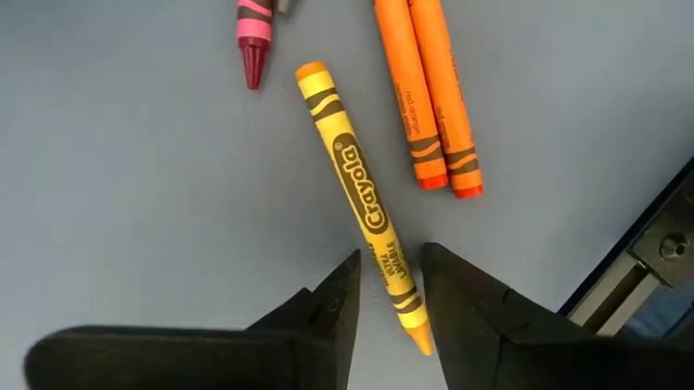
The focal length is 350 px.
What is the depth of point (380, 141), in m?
0.094
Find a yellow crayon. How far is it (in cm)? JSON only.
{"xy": [317, 86], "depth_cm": 8.6}
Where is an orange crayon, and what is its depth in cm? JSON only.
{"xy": [466, 169], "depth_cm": 9.4}
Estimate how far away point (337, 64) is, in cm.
9.0
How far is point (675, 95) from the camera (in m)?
0.100
